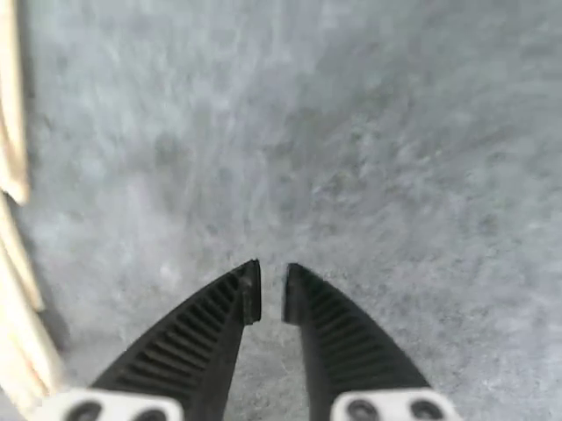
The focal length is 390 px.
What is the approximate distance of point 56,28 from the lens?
0.408 feet

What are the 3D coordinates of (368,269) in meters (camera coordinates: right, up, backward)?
(0.030, -0.023, -0.151)

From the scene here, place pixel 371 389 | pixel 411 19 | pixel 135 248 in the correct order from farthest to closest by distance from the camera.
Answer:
1. pixel 135 248
2. pixel 411 19
3. pixel 371 389

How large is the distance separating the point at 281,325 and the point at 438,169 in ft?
0.279

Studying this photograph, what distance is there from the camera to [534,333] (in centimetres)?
16.1

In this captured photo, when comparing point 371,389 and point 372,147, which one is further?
point 372,147

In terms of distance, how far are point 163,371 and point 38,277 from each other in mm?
100

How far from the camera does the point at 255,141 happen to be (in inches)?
5.33

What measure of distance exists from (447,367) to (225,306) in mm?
109

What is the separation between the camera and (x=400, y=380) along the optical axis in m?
0.082

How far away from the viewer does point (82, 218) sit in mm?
146

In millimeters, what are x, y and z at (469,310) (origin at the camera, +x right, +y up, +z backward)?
(71, -40, -157)

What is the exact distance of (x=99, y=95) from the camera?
0.430ft

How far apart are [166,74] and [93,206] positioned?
0.055 metres

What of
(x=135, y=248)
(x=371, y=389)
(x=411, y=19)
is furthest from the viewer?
(x=135, y=248)

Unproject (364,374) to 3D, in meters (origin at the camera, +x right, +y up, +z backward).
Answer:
(0.016, -0.035, -0.084)

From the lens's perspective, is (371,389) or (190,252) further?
(190,252)

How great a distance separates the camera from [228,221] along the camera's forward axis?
0.478 feet

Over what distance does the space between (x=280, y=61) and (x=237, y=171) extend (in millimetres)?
39

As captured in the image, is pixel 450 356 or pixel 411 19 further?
pixel 450 356

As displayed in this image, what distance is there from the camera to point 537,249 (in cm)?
14.8

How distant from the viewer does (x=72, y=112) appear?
133 mm

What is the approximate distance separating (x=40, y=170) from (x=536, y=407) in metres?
0.223
